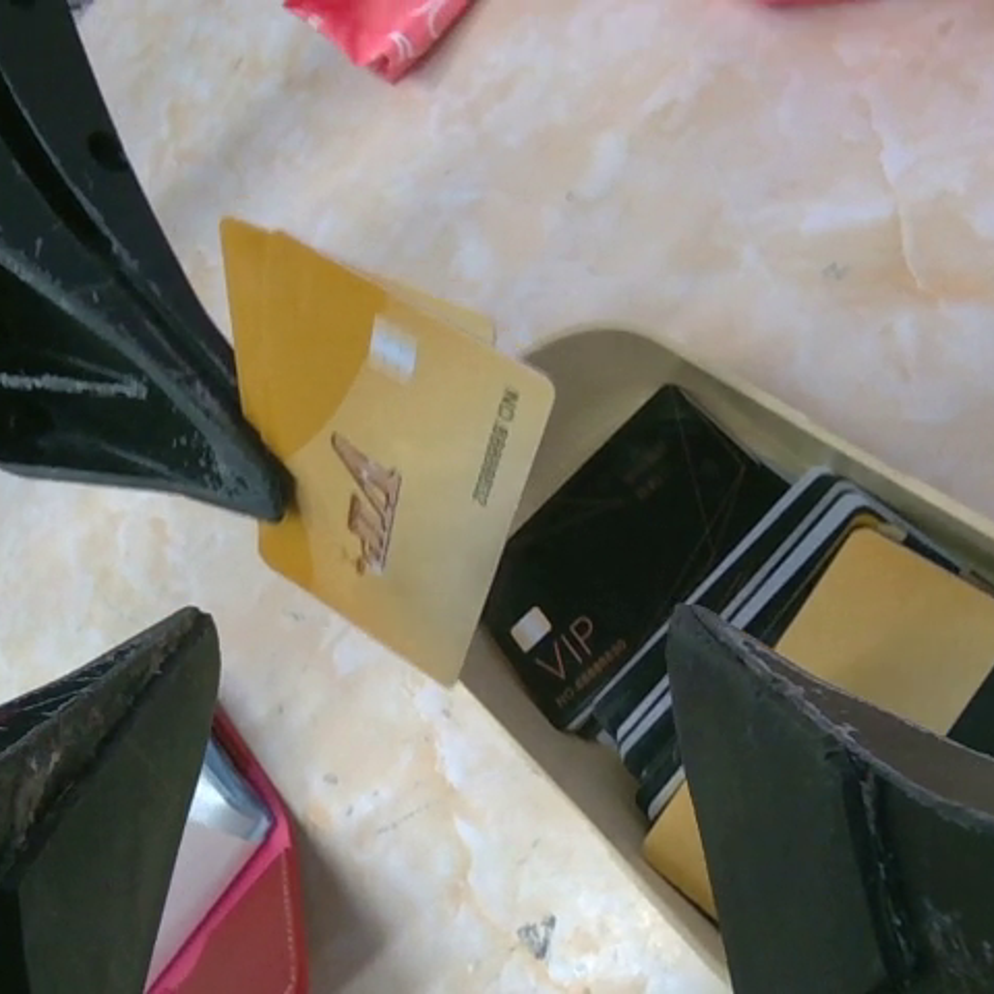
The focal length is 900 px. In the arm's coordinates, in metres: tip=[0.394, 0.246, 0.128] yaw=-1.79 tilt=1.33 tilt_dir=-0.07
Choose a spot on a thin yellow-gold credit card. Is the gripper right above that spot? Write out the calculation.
Thin yellow-gold credit card: at (396, 413)
Spot straight below the gripper: (643, 713)
Gap right in the picture ≈ 0.002 m
Gap up in the picture ≈ 0.032 m
Picture right, in the arm's axes = (cos(yaw), sin(yaw)) = (cos(-1.79), sin(-1.79)) = (-0.217, -0.976)
Picture up, in the arm's axes = (-sin(yaw), cos(yaw)) = (0.976, -0.217)
Move = gap right × picture right + gap up × picture up = 0.002 × (-0.217, -0.976) + 0.032 × (0.976, -0.217) = (0.031, -0.009) m
Goal = tip + move = (0.394, 0.246) + (0.031, -0.009) = (0.425, 0.237) m
Distance to move = √(0.031² + (-0.009)²) = 0.032 m
Lined up (within 0.02 m)? 0.032 ≥ 0.02, so no
